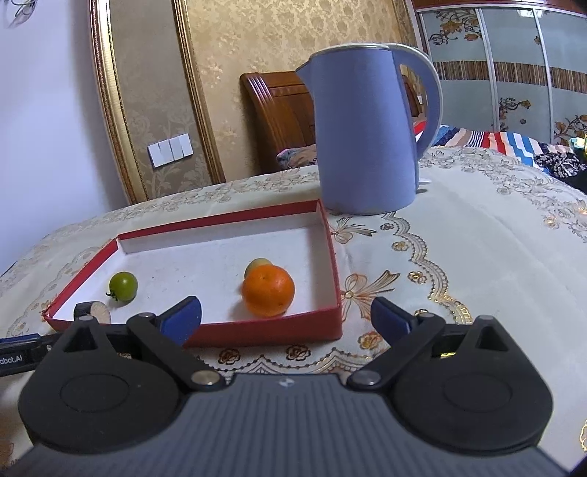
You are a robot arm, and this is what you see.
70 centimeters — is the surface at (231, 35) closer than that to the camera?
No

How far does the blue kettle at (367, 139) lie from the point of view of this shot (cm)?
32.7 centimeters

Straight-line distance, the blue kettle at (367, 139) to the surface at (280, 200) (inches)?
7.6 inches

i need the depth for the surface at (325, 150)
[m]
0.372 meters

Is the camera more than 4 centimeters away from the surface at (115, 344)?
Yes

